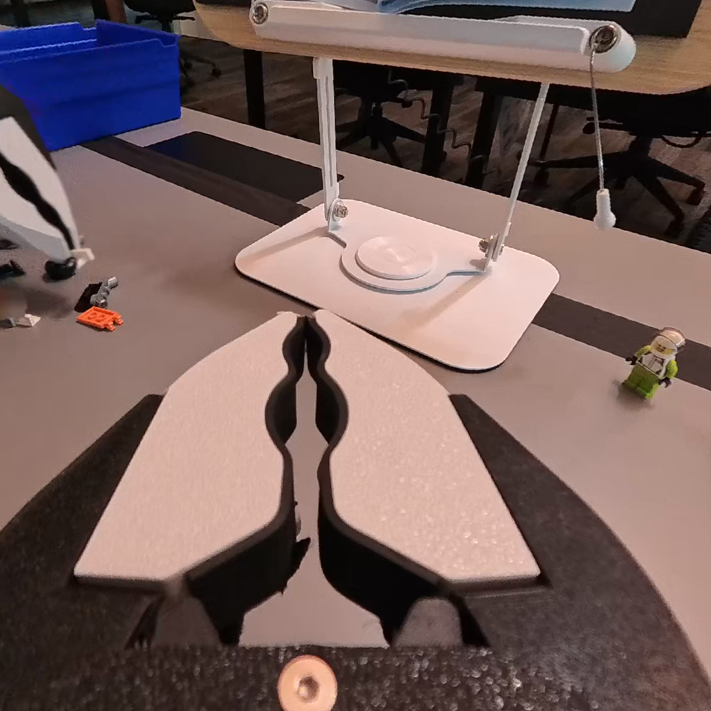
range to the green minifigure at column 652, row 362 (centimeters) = 29.6
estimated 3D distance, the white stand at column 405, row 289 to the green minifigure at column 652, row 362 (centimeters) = 15.8
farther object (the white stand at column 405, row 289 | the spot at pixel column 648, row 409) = white stand at column 405, row 289
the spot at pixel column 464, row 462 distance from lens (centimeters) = 8.4
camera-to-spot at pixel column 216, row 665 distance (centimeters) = 5.0
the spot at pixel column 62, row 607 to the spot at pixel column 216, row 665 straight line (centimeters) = 2.3
